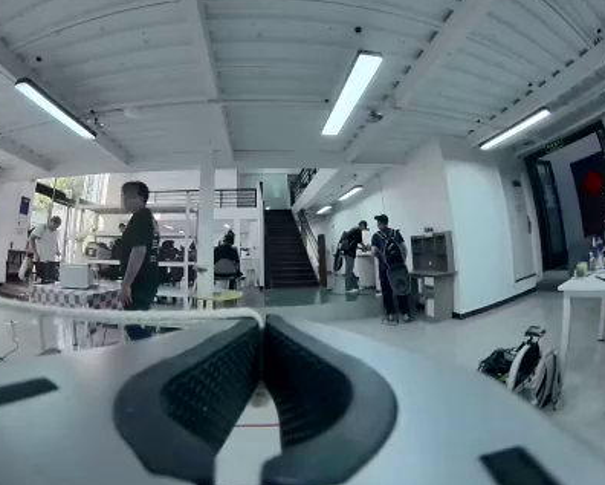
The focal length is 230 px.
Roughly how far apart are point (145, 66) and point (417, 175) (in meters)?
4.239

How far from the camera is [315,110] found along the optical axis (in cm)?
257.1

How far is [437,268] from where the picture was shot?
11.551 ft

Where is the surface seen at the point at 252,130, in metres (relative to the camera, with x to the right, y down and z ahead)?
(-0.675, -1.560, 2.909)

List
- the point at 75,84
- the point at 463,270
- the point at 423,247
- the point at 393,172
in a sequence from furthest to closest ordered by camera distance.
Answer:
the point at 393,172
the point at 423,247
the point at 463,270
the point at 75,84

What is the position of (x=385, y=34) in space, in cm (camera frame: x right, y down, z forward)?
(78.2, -170.0, 144.0)

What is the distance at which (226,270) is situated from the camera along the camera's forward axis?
3.913m

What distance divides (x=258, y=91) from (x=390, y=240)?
2.763m

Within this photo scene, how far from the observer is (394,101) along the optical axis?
2250 millimetres

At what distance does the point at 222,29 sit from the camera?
125.9 centimetres

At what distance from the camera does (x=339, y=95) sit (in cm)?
174.6

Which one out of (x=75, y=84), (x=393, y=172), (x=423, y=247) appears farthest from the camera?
(x=393, y=172)

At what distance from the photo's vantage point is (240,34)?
1340mm

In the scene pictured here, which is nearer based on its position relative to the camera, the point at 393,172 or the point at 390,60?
the point at 390,60

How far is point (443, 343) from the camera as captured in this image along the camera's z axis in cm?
252.2

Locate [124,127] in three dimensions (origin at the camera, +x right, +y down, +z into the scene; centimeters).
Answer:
(-241.7, -151.0, 230.2)

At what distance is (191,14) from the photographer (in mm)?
934

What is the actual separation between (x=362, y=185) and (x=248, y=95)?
3.173 m

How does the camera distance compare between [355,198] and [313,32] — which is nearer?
[313,32]

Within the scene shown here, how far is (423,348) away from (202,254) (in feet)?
10.619

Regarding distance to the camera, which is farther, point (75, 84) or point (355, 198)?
point (355, 198)

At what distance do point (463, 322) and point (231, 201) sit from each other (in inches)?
177.93

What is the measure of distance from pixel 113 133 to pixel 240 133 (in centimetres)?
191.9
